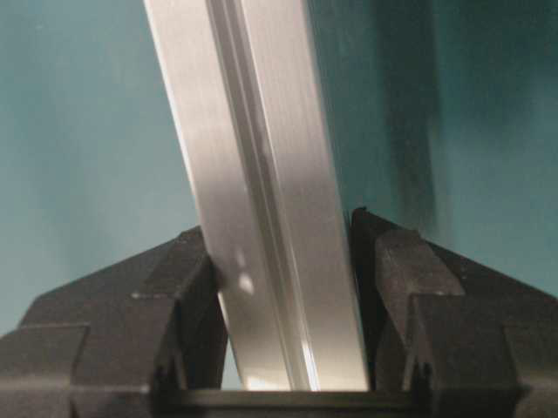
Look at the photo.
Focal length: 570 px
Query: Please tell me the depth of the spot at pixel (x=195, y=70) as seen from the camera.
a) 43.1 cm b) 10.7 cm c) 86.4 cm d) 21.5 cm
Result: b)
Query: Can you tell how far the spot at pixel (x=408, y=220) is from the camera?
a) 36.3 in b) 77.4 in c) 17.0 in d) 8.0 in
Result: d)
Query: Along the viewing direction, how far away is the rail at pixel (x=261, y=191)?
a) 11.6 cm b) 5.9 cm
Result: a)
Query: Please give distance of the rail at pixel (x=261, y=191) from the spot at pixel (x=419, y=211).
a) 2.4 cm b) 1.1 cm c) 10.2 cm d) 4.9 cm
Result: c)
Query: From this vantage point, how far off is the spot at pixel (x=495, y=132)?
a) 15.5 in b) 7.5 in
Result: b)
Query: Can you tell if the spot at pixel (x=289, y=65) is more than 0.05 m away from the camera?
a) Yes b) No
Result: a)
